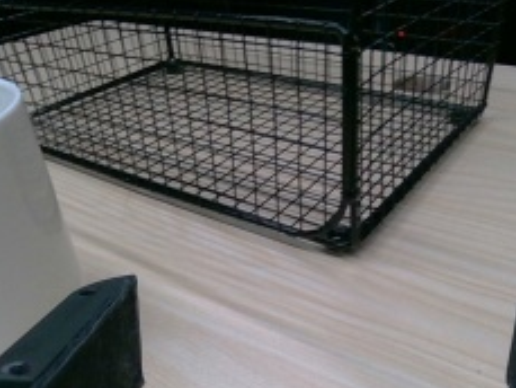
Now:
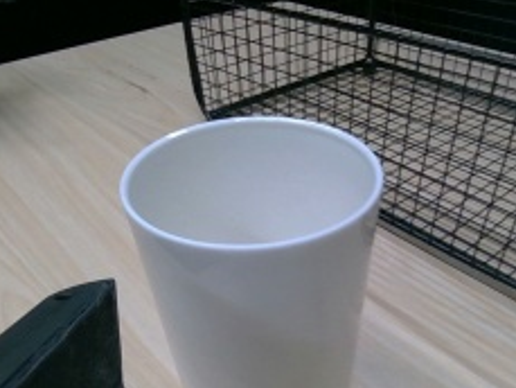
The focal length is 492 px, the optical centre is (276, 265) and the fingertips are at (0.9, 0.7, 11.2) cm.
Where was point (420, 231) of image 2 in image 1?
[193, 196]
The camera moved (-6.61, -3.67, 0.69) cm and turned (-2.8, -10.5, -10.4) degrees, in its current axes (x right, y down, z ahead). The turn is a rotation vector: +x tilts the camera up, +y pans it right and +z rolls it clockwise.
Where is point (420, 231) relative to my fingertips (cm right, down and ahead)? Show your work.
Match in image 1: (193, 196)
Lens distortion: small
Corrected for the turn = (193, 196) rotated by (2.8, 10.5, 10.4) degrees = (299, 167)
Shift in x = 299 - 420 = -121 px
Pixels from centre = 299 - 276 = 23 px
Depth = (focal length * move right - pixels from centre * move ahead) / shift = (492 * (-6.61) - 23 * 0.69) / (-121) = (-3252.12 - 15.87) / (-121) = -3267.99 / (-121) = 27.0 cm
Right of the camera = (x - centre x) * depth / focal length = (420 - 276) * 27.0 / 492 = 7.9 cm
Down from the camera = (y - centre y) * depth / focal length = (231 - 265) * 27.0 / 492 = -1.9 cm
From the fingertips = (right, down, depth) - fingertips = (7.9, -1.9, 27.0) - (0.9, 0.7, 11.2) = (7.0, -2.6, 15.8) cm
Would closing now pinch that exact spot? no
